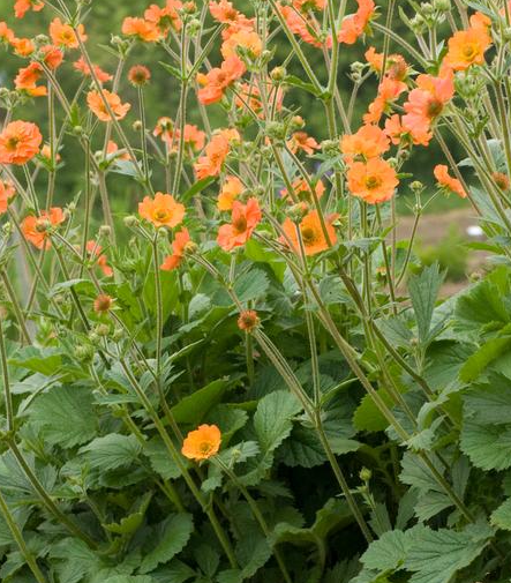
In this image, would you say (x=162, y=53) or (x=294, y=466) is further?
(x=162, y=53)

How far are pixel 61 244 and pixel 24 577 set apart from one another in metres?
0.67

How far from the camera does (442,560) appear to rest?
2.02m

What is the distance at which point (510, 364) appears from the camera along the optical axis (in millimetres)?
2075

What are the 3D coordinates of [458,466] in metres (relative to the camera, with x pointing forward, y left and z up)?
(2.15, -0.34, -0.29)

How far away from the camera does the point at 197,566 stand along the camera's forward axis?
2493 millimetres

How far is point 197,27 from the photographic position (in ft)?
8.11

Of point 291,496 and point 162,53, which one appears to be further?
point 162,53

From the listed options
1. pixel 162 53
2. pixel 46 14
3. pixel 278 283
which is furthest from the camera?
pixel 46 14

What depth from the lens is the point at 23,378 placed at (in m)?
2.88

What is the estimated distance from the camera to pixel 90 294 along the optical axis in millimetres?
2767

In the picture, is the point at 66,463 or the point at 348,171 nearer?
the point at 348,171

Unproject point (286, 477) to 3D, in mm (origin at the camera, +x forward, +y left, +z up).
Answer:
(2554, -62, -368)

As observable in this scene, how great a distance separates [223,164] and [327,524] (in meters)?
0.69

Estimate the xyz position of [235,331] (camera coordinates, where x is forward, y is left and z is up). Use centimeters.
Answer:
(260, 4, -8)

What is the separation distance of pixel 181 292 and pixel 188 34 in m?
0.52

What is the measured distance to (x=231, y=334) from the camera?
260cm

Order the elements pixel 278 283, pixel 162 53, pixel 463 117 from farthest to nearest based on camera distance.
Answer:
pixel 162 53, pixel 278 283, pixel 463 117

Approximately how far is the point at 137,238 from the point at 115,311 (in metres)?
0.34

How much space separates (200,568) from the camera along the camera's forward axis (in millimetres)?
2458

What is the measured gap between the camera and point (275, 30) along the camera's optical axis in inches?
104

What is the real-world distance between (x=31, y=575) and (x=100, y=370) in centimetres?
45

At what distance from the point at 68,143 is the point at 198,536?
15477 mm
